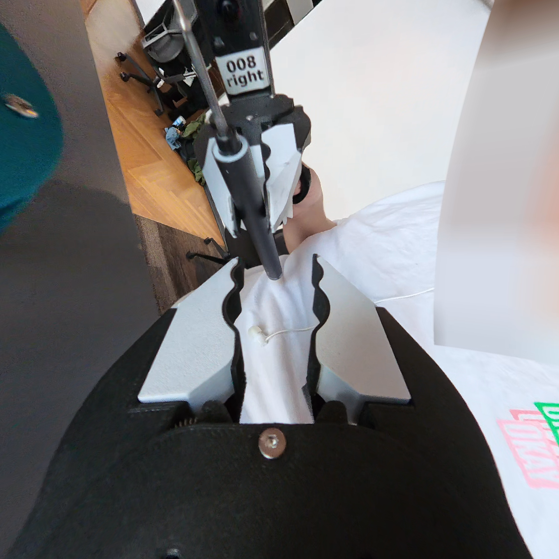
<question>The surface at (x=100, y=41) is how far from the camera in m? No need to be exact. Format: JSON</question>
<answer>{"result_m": 2.4}</answer>
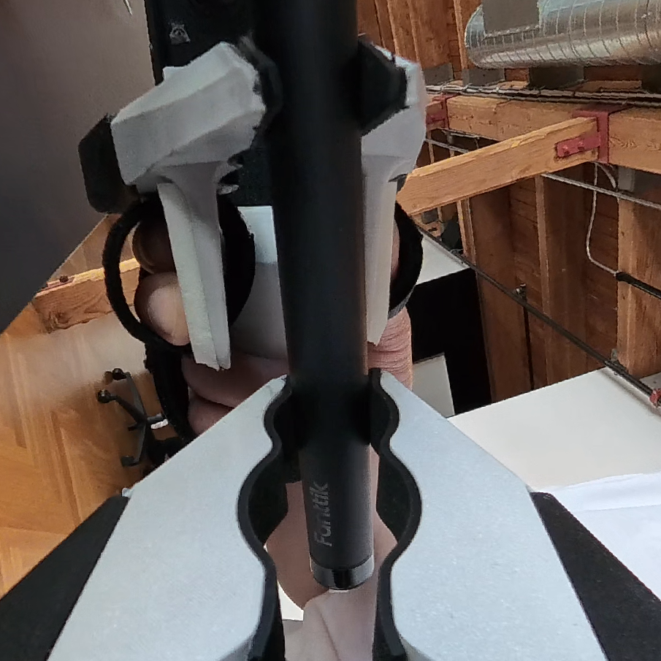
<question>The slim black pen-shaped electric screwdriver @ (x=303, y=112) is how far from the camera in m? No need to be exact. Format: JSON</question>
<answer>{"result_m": 0.1}</answer>
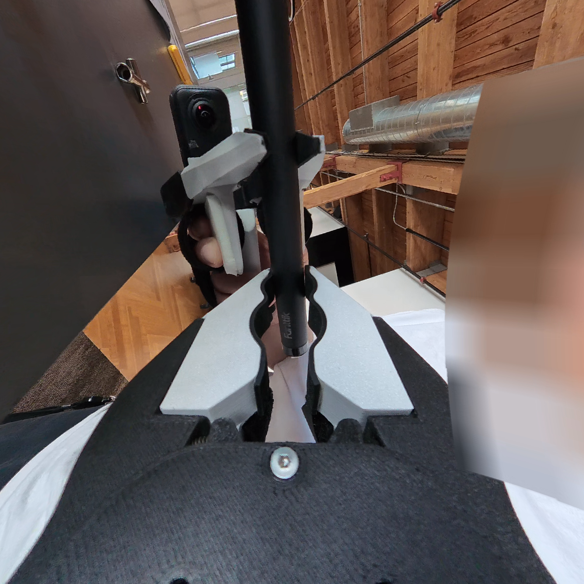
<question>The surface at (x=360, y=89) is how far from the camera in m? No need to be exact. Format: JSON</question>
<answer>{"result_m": 4.2}</answer>
